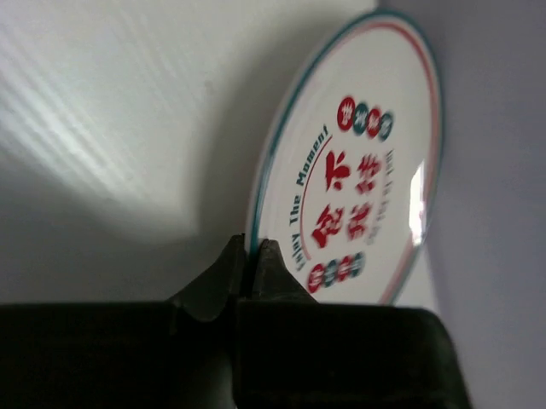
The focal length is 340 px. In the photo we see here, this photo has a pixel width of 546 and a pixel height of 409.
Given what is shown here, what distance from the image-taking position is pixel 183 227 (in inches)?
5.29

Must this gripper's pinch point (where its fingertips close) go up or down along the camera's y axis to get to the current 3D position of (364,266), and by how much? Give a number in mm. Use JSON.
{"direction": "down", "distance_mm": 22}

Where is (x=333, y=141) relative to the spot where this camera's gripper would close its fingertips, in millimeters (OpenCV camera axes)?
(38, -49, 15)

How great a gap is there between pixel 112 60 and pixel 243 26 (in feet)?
0.18

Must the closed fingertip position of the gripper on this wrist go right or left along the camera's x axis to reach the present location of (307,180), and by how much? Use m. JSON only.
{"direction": "right", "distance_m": 0.025}

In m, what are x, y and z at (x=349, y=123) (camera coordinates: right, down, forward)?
(0.042, -0.043, 0.168)

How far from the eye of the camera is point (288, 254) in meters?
0.16

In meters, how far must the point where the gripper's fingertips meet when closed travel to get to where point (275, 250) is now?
0.03

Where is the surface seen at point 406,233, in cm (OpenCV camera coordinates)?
(10.7, 2.0, 25.6)

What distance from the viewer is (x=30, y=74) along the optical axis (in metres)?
0.09

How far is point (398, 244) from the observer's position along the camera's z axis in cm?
25.2

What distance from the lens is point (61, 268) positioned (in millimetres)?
107

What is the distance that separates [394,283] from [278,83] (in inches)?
7.34

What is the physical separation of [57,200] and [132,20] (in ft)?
0.20

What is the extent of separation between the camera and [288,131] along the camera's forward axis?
5.51 inches

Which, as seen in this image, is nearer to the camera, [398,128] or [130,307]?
[130,307]

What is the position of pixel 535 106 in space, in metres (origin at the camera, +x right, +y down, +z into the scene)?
(0.160, -0.061, 0.197)

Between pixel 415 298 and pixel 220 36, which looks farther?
pixel 415 298

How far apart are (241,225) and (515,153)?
7.92 inches

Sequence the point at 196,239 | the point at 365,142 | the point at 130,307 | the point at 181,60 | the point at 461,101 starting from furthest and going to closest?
the point at 461,101 → the point at 365,142 → the point at 196,239 → the point at 181,60 → the point at 130,307

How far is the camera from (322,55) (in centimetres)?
14.0

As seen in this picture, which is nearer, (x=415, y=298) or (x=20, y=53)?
(x=20, y=53)

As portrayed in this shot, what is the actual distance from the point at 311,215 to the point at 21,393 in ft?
0.48

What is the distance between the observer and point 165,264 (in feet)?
0.44

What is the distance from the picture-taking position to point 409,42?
18.1cm

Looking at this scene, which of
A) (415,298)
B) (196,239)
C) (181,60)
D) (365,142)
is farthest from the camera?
(415,298)

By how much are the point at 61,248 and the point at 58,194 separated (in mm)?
18
